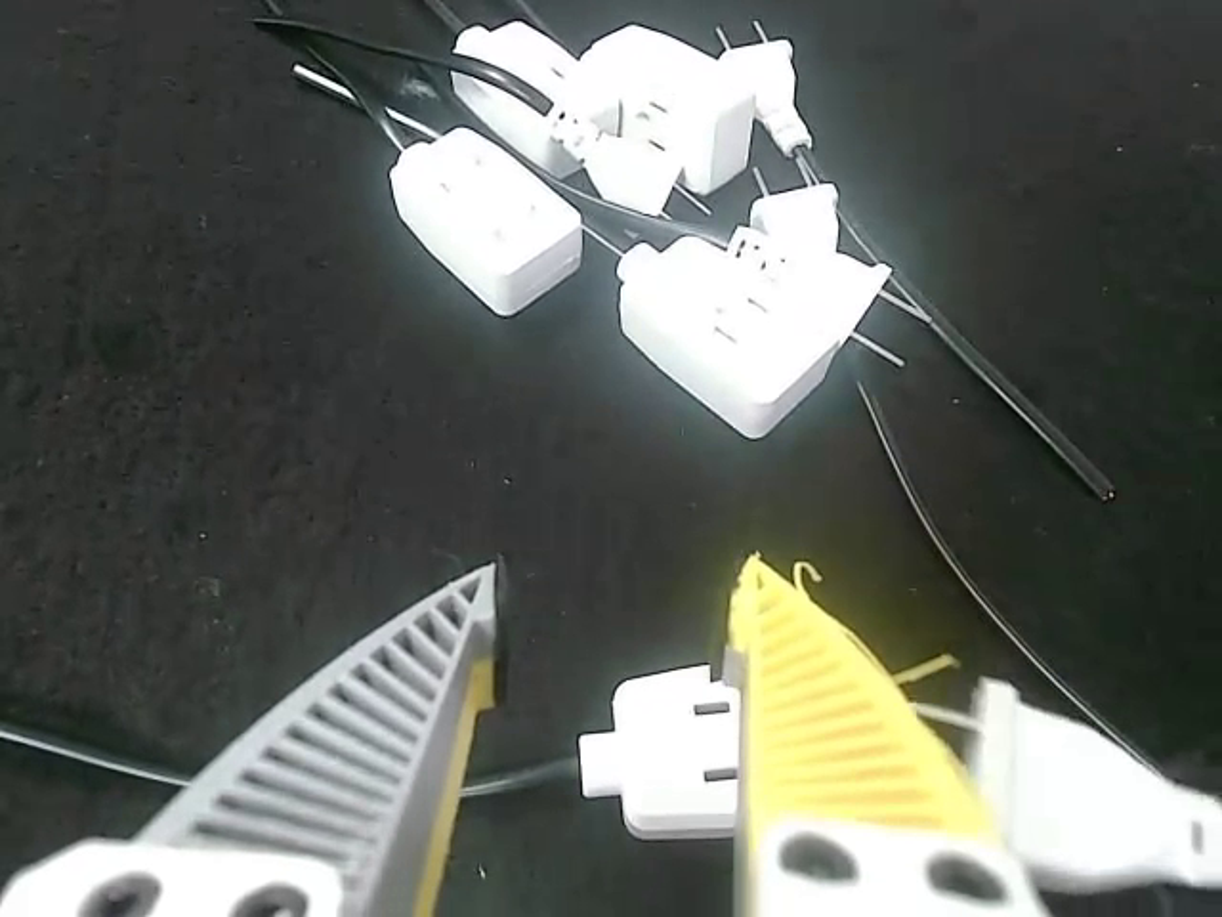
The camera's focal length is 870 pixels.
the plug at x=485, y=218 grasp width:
0.033 m
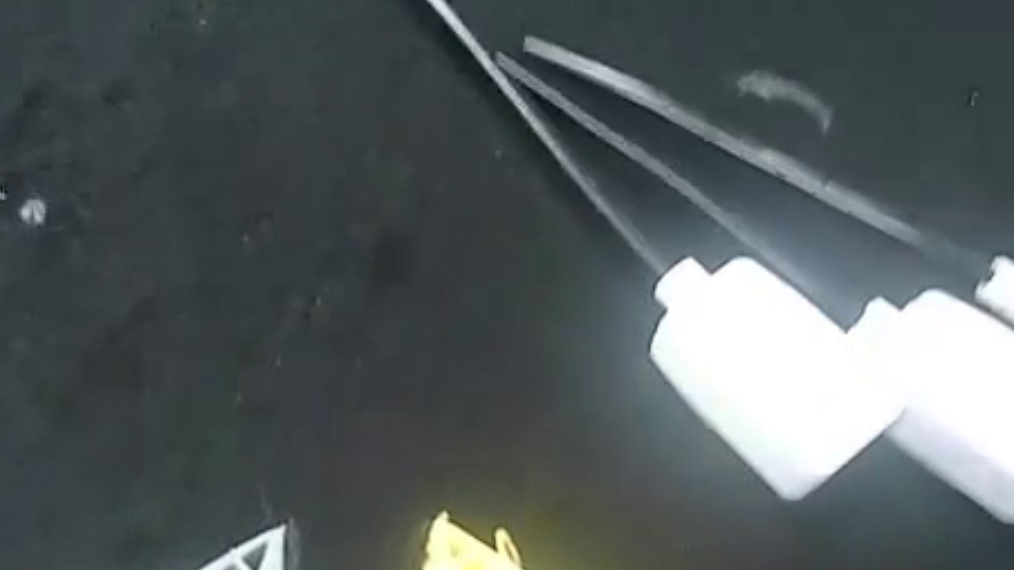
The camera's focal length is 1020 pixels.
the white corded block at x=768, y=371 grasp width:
0.033 m
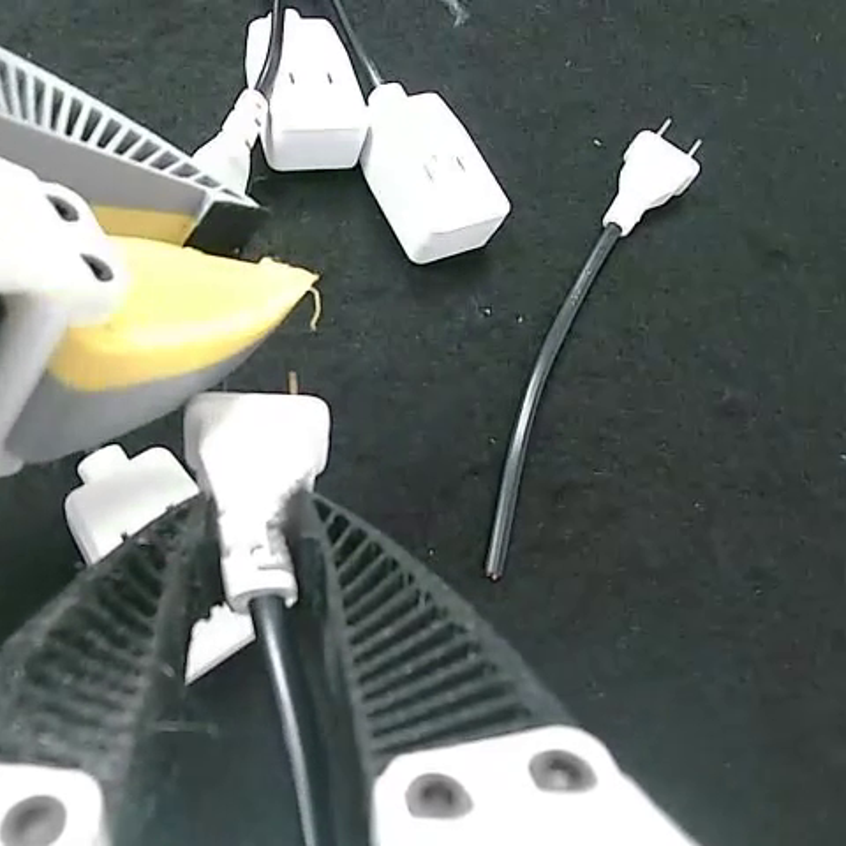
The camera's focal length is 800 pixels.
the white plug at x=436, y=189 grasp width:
0.032 m
